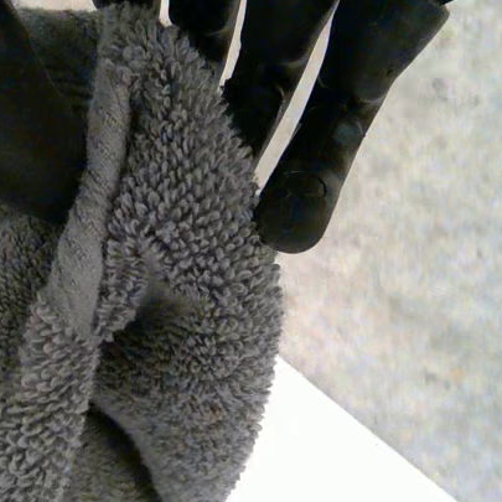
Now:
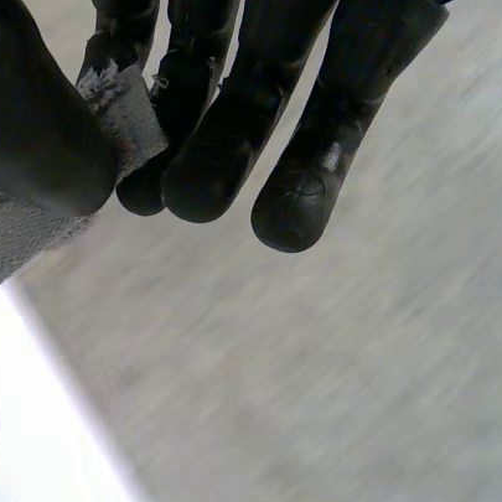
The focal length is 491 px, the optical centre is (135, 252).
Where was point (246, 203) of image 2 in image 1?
hidden
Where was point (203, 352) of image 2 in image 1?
[342, 258]
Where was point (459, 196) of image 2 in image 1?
out of view
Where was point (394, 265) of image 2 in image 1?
[501, 127]
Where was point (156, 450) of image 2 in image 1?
[326, 351]
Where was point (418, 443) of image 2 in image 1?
out of view
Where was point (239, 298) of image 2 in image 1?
[360, 202]
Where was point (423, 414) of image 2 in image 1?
out of view
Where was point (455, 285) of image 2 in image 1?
out of view
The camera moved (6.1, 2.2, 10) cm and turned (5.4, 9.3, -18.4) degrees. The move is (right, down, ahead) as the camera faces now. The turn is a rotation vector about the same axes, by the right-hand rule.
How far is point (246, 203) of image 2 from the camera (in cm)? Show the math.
Match in image 1: hidden, so can't triangulate
Depth by eye ≈ 58.5 cm
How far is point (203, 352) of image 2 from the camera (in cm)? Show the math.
Match in image 1: (342, 258)
Lens distortion: small
Without the rotation = (342, 258) rotated by (-5.4, -9.3, 18.4) degrees = (237, 353)
Shift in x = 237 − 203 = 34 px
Pixels from centre = 237 − 135 = 102 px
Depth = (focal length × move right − pixels from centre × move ahead) ÷ shift = (491 × 6.1 − 102 × 10) ÷ 34 = (2995.1 − 1020) ÷ 34 = 1975.1 ÷ 34 = 58.1 cm
